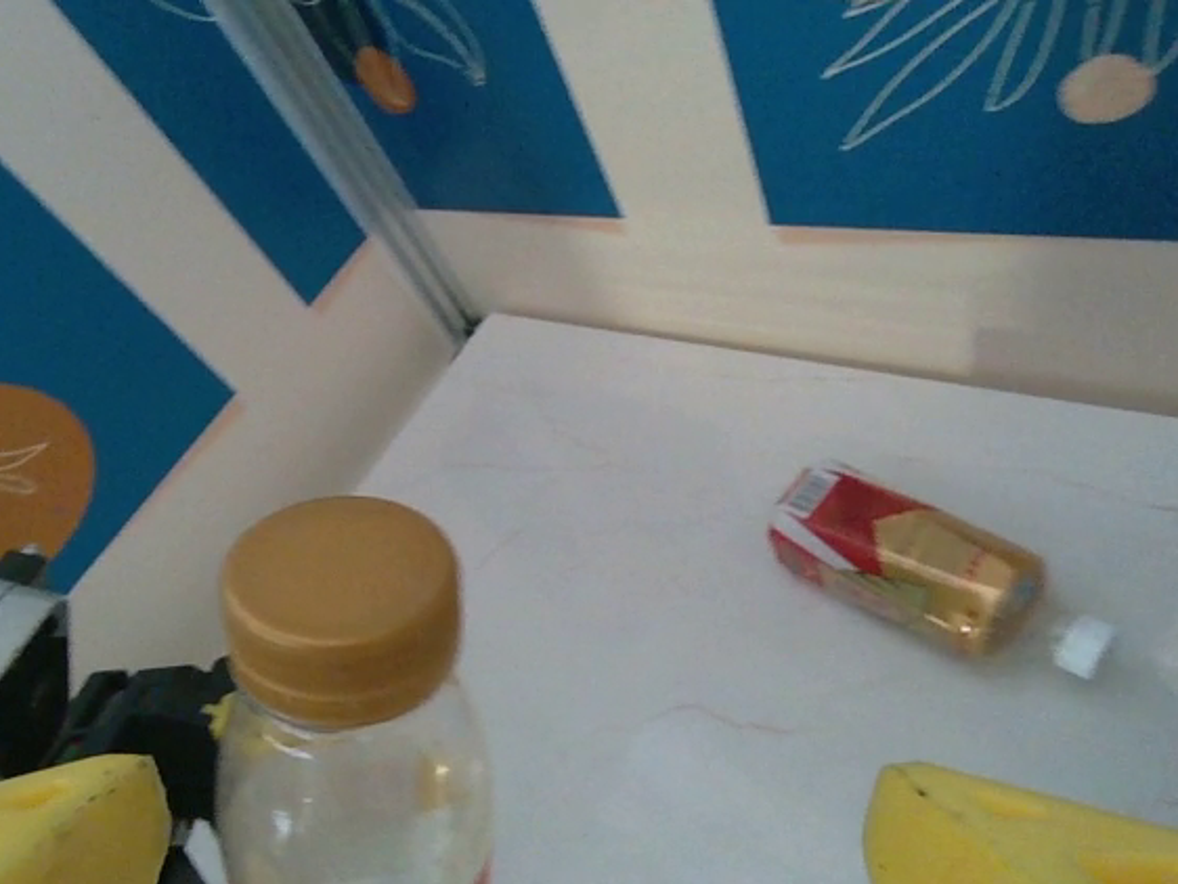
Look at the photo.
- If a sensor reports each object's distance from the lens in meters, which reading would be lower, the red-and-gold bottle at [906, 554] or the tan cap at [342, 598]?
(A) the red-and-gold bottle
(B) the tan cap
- (B) the tan cap
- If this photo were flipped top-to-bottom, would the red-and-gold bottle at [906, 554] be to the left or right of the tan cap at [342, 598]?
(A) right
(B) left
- (A) right
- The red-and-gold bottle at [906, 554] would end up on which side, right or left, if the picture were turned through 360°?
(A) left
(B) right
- (B) right
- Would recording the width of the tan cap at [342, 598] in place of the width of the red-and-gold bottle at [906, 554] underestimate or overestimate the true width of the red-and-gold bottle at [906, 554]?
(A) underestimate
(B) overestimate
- (A) underestimate
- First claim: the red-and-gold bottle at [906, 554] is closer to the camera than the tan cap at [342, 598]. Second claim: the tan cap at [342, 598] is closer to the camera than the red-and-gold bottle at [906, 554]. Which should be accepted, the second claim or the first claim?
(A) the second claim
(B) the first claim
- (A) the second claim
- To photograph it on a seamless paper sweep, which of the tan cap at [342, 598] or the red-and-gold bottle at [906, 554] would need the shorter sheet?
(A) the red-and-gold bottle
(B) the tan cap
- (B) the tan cap
